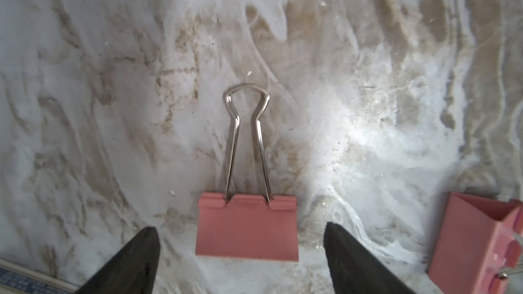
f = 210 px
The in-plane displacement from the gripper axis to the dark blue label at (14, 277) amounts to 6.1 inches to the left and 2.5 inches down.
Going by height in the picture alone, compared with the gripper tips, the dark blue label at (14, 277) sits lower.
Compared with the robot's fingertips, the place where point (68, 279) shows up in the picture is lower.
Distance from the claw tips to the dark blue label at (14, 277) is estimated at 6.6 inches.
